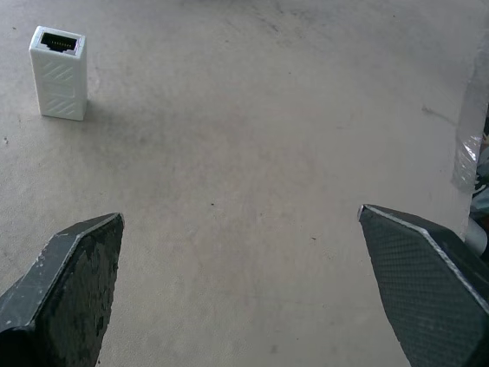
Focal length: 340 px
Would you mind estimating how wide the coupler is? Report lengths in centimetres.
2.2 cm

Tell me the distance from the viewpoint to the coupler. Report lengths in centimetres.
14.9 cm

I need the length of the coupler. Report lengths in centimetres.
4.0 cm

